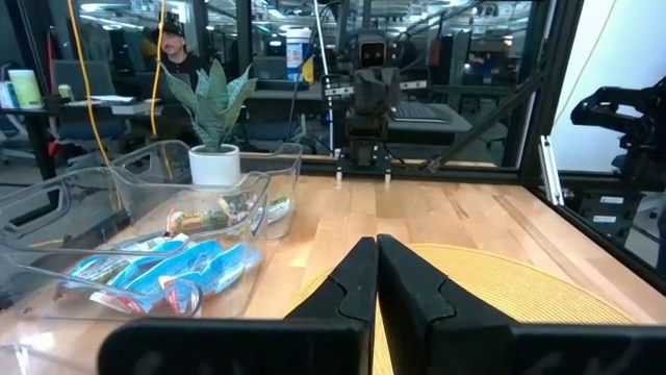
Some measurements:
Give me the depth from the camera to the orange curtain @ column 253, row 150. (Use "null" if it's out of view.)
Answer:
null
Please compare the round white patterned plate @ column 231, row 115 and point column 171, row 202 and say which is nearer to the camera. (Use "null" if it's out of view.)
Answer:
null
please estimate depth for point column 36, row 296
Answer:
About 351 mm.
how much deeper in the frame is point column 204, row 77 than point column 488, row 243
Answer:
It's 156 mm farther away.
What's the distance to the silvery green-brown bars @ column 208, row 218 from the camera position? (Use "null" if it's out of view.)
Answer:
Roughly 491 mm.
